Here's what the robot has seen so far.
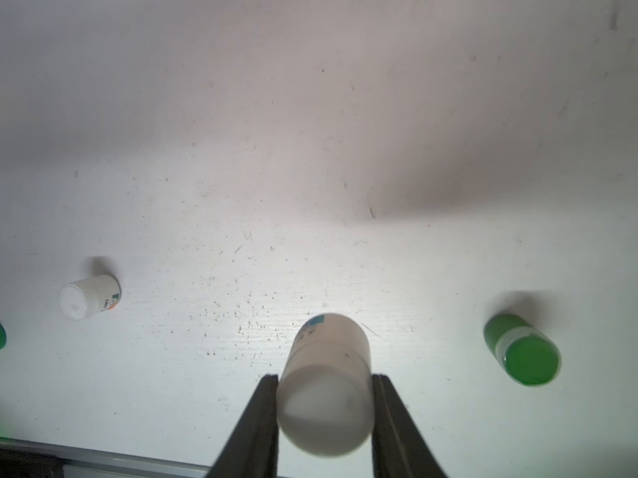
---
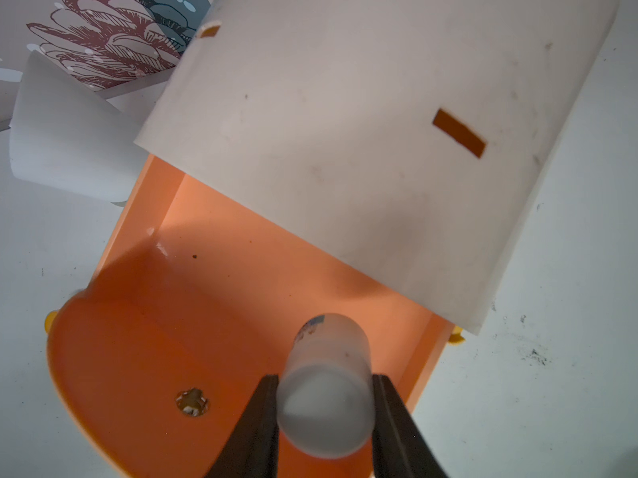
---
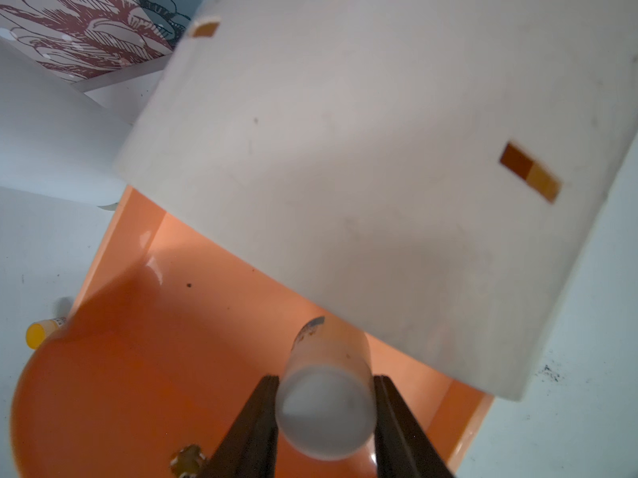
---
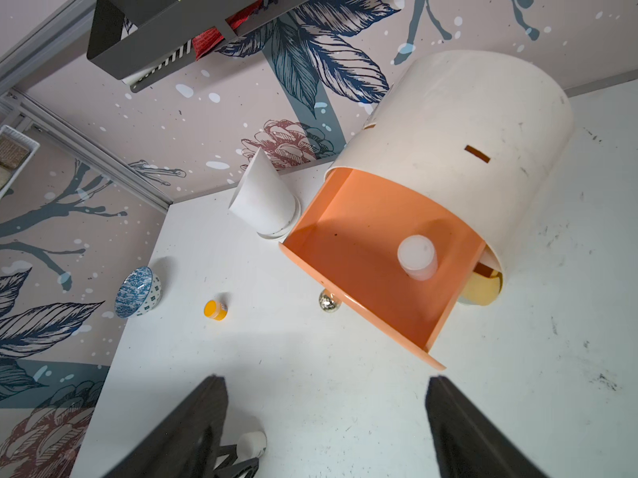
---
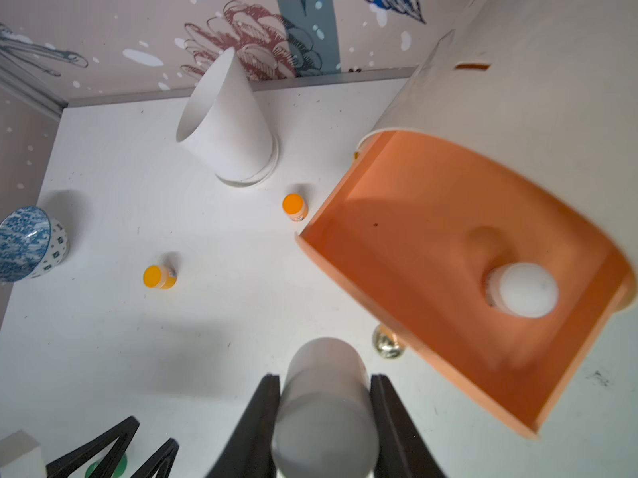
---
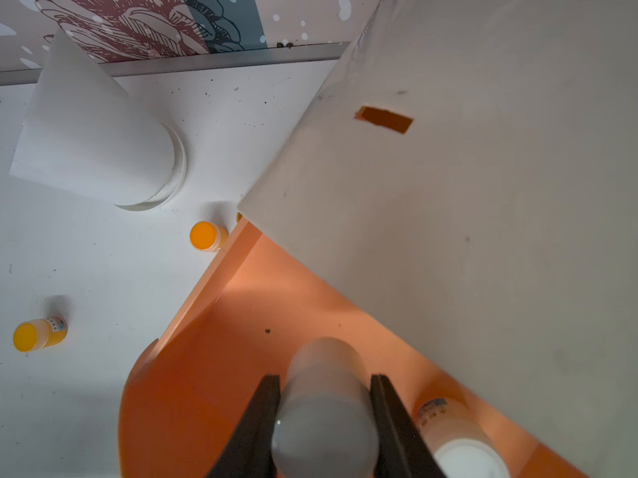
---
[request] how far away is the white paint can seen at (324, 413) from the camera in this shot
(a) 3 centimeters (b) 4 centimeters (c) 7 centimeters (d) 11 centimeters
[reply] (c)
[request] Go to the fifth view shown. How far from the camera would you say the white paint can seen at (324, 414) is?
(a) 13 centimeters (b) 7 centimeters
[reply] (b)
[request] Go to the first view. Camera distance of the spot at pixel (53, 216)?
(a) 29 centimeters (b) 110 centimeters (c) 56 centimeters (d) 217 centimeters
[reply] (a)
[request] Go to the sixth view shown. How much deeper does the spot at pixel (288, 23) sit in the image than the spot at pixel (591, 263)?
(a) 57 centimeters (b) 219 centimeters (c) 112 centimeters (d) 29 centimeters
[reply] (d)
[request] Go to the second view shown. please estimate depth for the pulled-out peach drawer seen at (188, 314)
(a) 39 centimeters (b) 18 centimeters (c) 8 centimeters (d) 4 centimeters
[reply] (b)
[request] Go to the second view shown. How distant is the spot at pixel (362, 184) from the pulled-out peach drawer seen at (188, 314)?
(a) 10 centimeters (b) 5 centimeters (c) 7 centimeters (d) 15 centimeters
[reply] (d)
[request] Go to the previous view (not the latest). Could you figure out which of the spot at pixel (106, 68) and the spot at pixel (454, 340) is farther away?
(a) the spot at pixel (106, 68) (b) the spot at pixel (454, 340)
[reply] (a)
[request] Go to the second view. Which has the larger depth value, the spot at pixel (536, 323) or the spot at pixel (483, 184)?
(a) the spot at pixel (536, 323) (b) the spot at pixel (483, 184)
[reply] (a)
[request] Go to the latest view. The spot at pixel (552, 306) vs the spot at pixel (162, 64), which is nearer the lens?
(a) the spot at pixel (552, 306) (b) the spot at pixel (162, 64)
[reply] (a)
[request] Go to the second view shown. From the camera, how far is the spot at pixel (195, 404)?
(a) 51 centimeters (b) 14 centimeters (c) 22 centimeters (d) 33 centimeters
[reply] (b)
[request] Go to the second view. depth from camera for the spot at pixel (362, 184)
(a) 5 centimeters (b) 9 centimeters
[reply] (b)
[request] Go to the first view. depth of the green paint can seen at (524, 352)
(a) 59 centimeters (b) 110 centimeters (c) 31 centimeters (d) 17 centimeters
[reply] (d)
